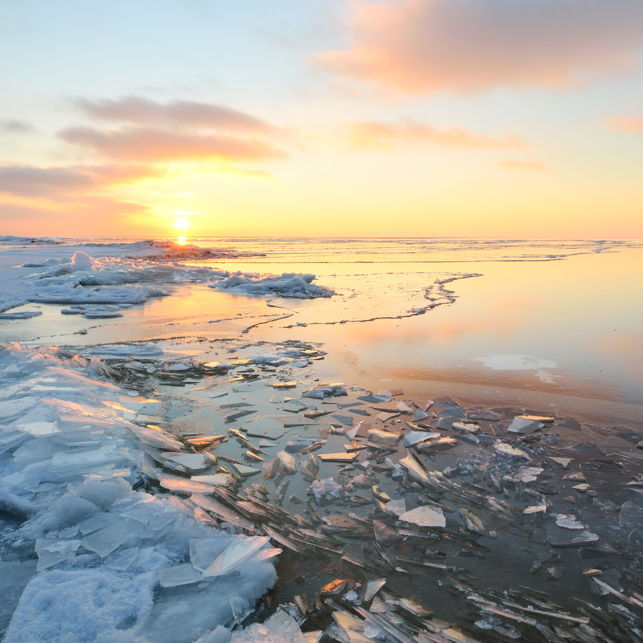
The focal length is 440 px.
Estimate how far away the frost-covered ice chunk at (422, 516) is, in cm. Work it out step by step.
Edges: (400, 515), (445, 518)
Physical span ≈ 34.5 cm
Span in the image = √((445 − 400)² + (518 − 515)²) = 45 px
Distance from the camera = focal length × physical span ÷ span in the image = 440 × 34.5 ÷ 45 = 337.3 cm
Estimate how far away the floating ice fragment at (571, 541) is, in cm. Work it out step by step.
Edges: (547, 541), (598, 536)
Physical span ≈ 35.7 cm
Span in the image = √((598 − 547)² + (541 − 536)²) = 51 px
Distance from the camera = focal length × physical span ÷ span in the image = 440 × 35.7 ÷ 51 = 308.0 cm
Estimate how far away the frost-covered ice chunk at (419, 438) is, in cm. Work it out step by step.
Edges: (403, 445), (439, 433)
Physical span ≈ 40.1 cm
Span in the image = √((439 − 403)² + (445 − 433)²) = 38 px
Distance from the camera = focal length × physical span ÷ span in the image = 440 × 40.1 ÷ 38 = 464.3 cm
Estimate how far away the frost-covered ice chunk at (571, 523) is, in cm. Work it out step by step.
Edges: (555, 523), (584, 526)
Physical span ≈ 22.0 cm
Span in the image = √((584 − 555)² + (526 − 523)²) = 29 px
Distance from the camera = focal length × physical span ÷ span in the image = 440 × 22.0 ÷ 29 = 333.8 cm
